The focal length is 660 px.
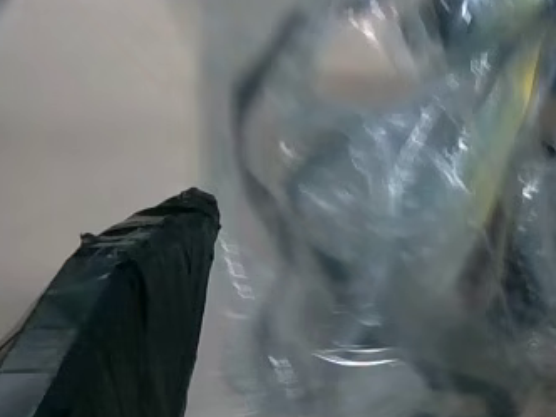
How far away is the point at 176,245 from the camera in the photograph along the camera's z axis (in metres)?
0.090

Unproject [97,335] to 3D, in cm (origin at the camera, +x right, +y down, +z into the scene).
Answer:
(-1.7, 1.2, 6.8)

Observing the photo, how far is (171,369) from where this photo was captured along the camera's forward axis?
8.7cm

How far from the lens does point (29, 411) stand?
0.061 metres

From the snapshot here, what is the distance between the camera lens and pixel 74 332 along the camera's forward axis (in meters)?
0.067

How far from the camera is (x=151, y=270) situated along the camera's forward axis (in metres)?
0.081

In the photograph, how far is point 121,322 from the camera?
72 millimetres

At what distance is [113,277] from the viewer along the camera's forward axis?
74 millimetres

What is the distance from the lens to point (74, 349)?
0.065 m

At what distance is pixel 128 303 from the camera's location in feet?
0.243
